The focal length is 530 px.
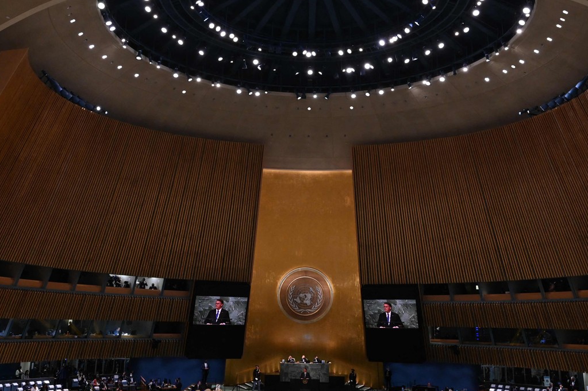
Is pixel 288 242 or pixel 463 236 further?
pixel 288 242

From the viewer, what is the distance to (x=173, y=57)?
19.1m

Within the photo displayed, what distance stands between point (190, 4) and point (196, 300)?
1123 cm

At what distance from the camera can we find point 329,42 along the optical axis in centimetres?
1945

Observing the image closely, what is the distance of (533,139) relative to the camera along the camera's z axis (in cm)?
1823

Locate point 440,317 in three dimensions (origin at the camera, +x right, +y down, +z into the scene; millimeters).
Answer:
(5784, 4799, 21305)

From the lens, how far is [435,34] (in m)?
18.0

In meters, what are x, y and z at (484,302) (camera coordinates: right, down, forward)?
(7.15, 4.02, 20.21)

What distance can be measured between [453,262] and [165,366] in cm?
1287

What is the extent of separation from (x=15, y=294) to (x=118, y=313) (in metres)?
3.98

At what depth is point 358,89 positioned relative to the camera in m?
20.1

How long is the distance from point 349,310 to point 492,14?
14303 millimetres

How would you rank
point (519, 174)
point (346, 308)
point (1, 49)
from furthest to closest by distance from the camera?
point (346, 308) → point (519, 174) → point (1, 49)

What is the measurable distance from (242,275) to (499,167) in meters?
10.9

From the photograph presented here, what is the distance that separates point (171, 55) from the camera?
18958 millimetres

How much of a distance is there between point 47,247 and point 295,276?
11.4 m

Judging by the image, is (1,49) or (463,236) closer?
(1,49)

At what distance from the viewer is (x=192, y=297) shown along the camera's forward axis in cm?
2153

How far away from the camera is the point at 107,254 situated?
19.6 meters

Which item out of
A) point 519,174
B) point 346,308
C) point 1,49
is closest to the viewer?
point 1,49

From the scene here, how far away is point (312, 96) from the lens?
20.4 meters

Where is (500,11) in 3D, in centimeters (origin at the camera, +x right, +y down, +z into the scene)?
(646, -575, 1653)
